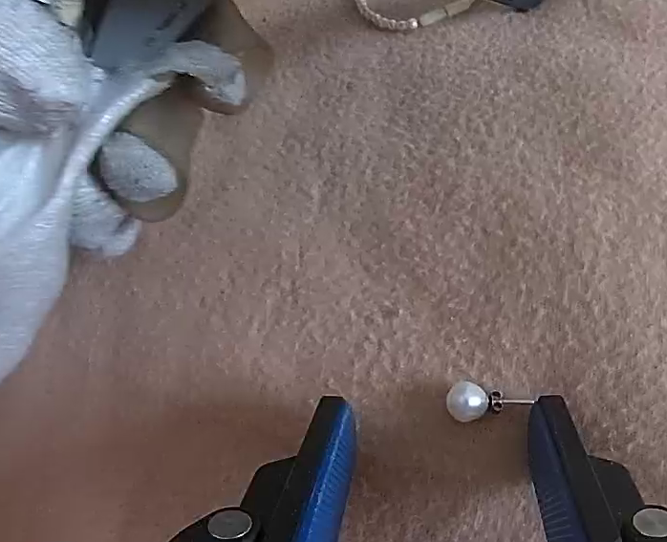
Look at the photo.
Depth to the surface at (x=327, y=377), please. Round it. The surface at (x=327, y=377) sits 14cm from the camera.
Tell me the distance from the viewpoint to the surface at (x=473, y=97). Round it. From the viewpoint of this photo, the surface at (x=473, y=97) is 16cm away.
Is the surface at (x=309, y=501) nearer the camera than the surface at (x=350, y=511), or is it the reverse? Looking at the surface at (x=309, y=501) and the surface at (x=350, y=511), what sits nearer the lens is the surface at (x=309, y=501).
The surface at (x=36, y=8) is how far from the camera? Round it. The estimated depth of the surface at (x=36, y=8) from the camera is 10cm.
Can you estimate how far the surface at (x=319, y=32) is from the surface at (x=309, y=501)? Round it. Measured point to point, the surface at (x=309, y=501) and the surface at (x=319, y=32) are 17cm apart.
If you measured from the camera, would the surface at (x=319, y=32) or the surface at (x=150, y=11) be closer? Between the surface at (x=319, y=32) and the surface at (x=150, y=11), the one more in the foreground is the surface at (x=150, y=11).
